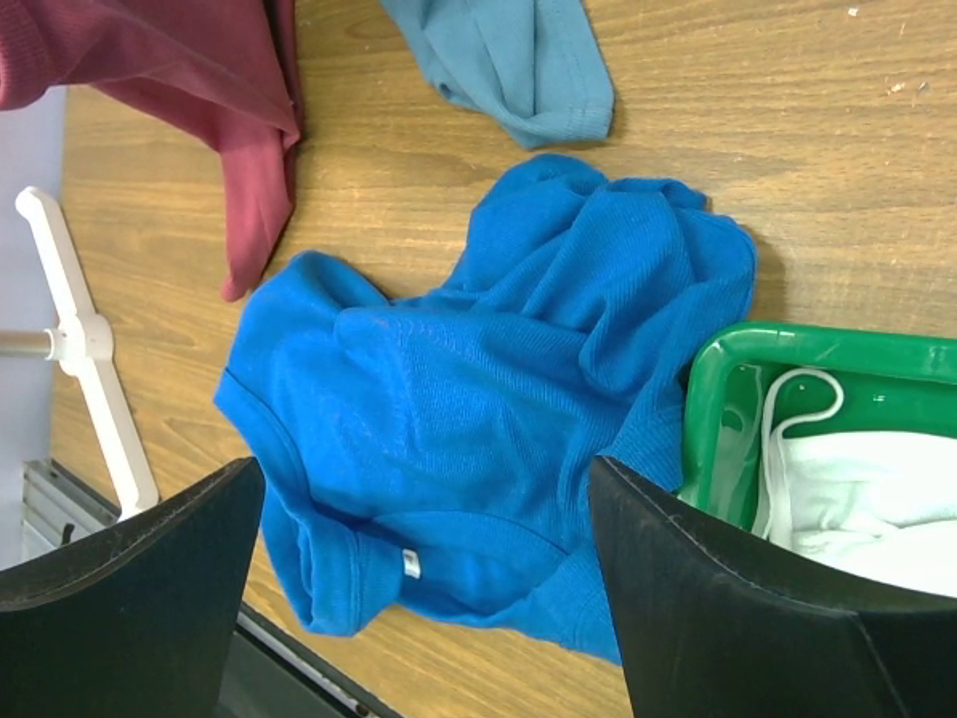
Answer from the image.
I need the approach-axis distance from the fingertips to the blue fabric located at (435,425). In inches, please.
3.7 in
